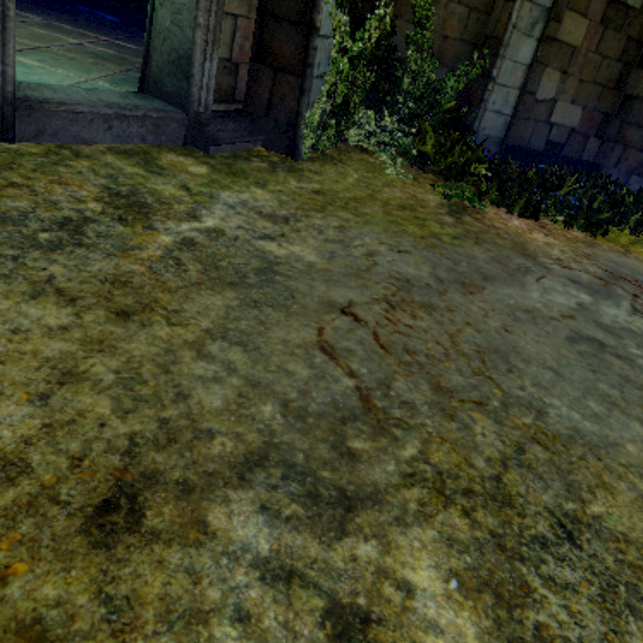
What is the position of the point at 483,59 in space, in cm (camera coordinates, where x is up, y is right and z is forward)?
(395, 244, 794)

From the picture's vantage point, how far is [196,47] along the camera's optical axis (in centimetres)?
500

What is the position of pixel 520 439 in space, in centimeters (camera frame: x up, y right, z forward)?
(-53, 91, 256)

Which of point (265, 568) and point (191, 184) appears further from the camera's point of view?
point (191, 184)

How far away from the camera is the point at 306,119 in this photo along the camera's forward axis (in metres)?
5.55

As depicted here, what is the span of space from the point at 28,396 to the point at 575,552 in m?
2.04

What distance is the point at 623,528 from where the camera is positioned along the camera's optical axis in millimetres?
2241

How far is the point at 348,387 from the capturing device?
253 cm

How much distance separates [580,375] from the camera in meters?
3.25

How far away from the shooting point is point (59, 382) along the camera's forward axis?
207 centimetres

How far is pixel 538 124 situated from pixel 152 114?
7.09 metres

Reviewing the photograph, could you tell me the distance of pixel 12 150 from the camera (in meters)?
4.17

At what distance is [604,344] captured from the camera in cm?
372

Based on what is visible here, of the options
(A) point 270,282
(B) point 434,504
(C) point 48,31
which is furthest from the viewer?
(C) point 48,31

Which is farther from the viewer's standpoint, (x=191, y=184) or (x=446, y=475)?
(x=191, y=184)

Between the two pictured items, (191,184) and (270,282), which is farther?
(191,184)

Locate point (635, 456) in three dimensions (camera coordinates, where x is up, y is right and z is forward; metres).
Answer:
(-0.64, 1.51, 2.69)

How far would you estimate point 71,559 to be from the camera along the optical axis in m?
1.54

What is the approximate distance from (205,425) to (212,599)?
2.17 ft

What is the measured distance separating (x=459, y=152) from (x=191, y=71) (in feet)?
9.96

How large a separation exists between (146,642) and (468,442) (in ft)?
4.91

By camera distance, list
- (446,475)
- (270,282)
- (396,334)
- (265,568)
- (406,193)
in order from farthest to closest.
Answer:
(406,193), (270,282), (396,334), (446,475), (265,568)

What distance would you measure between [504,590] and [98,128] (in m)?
4.64
